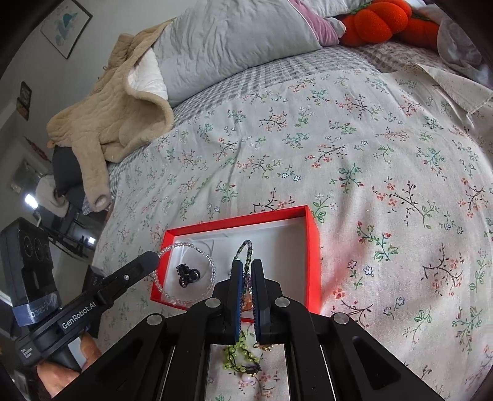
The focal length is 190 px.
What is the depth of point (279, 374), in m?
0.136
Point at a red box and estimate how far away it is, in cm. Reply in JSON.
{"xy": [312, 297], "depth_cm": 12.3}
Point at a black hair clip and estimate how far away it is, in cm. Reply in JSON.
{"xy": [189, 276], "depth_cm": 19.0}
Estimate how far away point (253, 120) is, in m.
0.342
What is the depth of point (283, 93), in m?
0.311
